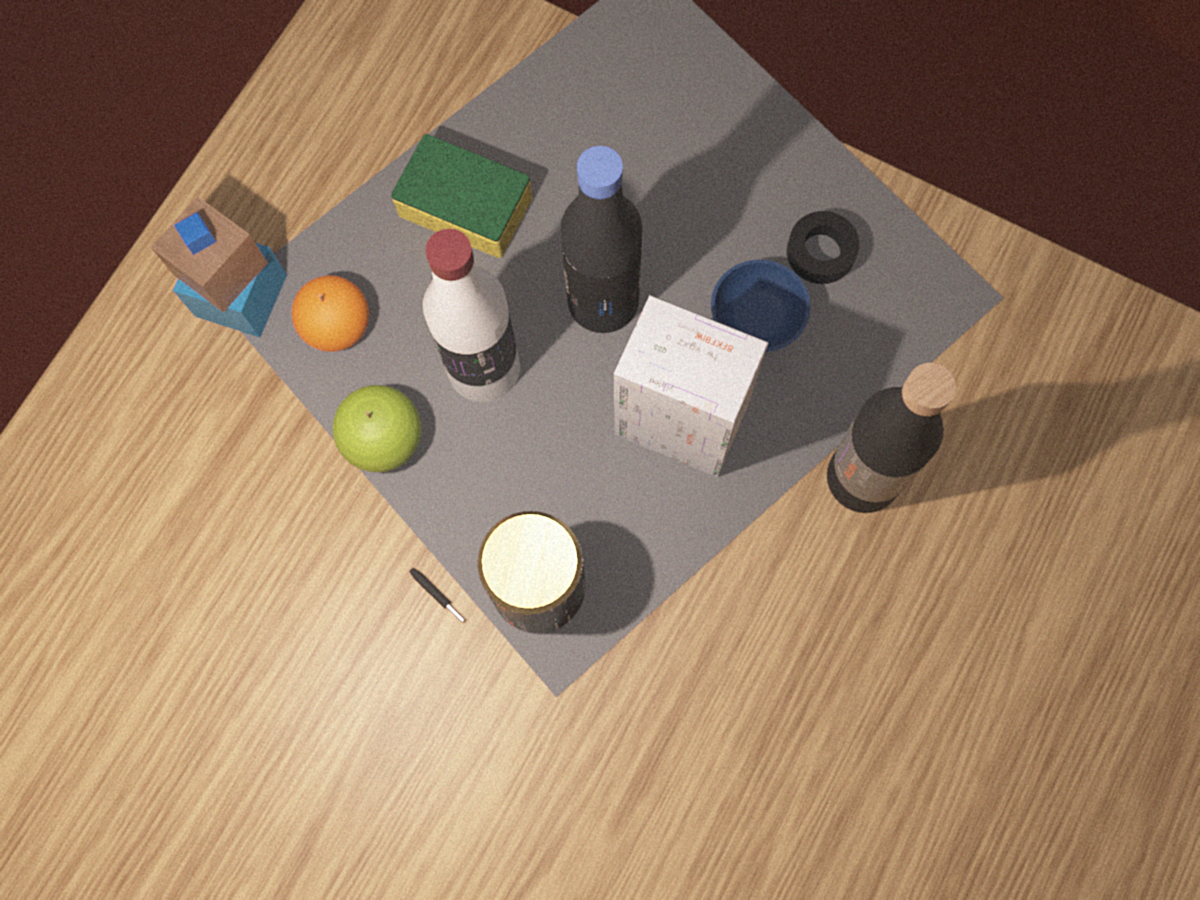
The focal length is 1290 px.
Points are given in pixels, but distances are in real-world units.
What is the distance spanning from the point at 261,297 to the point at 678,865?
55.2cm

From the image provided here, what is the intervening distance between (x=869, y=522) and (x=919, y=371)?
23.6cm

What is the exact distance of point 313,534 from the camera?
40.36 inches

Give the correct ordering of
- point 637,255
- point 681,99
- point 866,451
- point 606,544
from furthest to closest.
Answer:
point 681,99 > point 606,544 > point 637,255 > point 866,451

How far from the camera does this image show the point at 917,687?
3.238 ft

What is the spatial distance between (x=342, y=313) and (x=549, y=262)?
18.1 centimetres

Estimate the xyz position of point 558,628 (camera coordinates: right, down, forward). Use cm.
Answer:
(-3.2, 13.8, 99.6)

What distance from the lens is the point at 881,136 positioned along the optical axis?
215.8cm

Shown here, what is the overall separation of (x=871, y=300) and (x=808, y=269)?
0.061 metres

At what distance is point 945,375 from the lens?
31.94 inches

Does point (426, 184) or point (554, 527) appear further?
point (426, 184)

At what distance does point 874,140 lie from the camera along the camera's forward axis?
2.157 meters

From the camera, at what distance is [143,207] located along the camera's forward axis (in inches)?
84.26

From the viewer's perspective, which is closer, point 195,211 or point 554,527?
point 554,527

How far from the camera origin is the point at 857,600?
1006 millimetres

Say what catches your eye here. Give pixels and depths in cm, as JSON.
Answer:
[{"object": "bowl", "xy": [762, 302], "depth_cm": 106.8}, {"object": "sponge", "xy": [462, 194], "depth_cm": 105.9}]

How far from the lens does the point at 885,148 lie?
2152 mm

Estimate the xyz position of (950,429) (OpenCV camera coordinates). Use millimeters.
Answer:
(283, -17, 1042)
